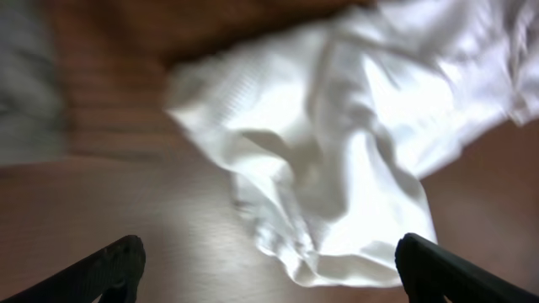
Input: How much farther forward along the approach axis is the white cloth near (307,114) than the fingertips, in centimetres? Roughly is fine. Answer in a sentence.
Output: Moving straight along its axis, the tool tip reaches the level of the white cloth near (307,114) after 13 cm.
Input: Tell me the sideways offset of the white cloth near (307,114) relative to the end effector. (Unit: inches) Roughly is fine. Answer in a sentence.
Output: With respect to the gripper tips, the lateral displacement of the white cloth near (307,114) is 1 in right.
